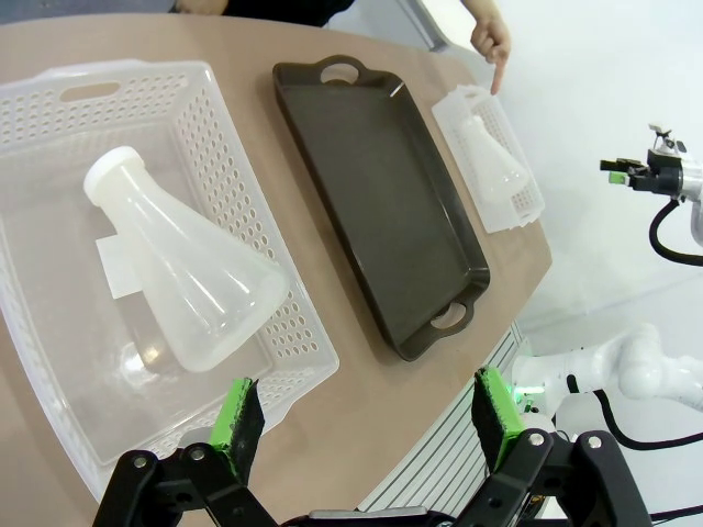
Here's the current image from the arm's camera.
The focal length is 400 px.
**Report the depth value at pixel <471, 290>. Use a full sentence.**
Looking through the camera, pixel <471, 290> is about 61.6 cm away.

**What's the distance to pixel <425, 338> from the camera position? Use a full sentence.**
The distance from the camera to pixel <425, 338> is 49.7 cm.

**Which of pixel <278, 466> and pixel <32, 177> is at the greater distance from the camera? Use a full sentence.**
When pixel <278, 466> and pixel <32, 177> are compared by camera distance, the farther is pixel <278, 466>.

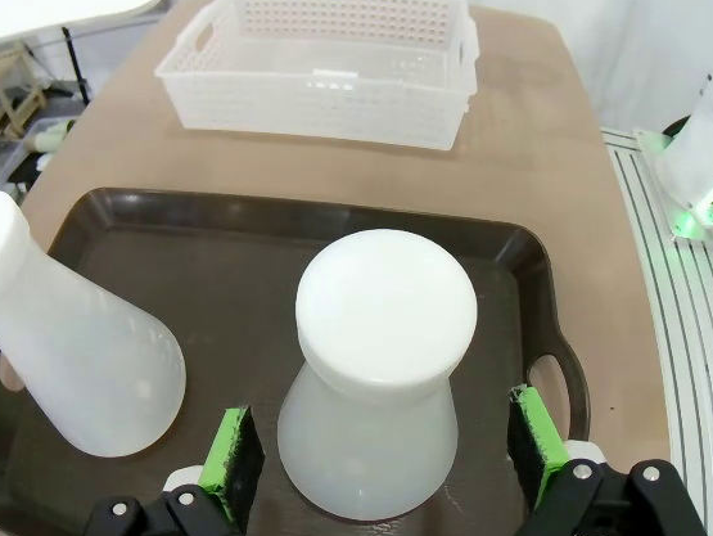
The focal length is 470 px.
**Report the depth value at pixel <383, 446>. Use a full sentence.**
Looking through the camera, pixel <383, 446> is about 14.1 cm away.

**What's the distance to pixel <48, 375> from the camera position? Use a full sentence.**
The distance from the camera to pixel <48, 375> is 18.5 cm.

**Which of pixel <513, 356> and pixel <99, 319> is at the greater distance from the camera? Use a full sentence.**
When pixel <513, 356> and pixel <99, 319> are compared by camera distance, the farther is pixel <513, 356>.

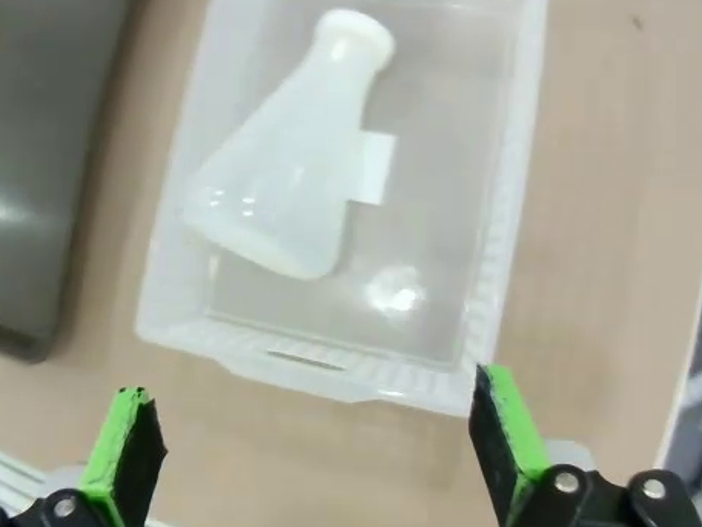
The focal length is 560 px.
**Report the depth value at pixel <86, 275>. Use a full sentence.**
Looking through the camera, pixel <86, 275> is about 42.0 cm away.

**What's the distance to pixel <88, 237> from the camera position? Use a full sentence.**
The distance from the camera to pixel <88, 237> is 42.1 cm.

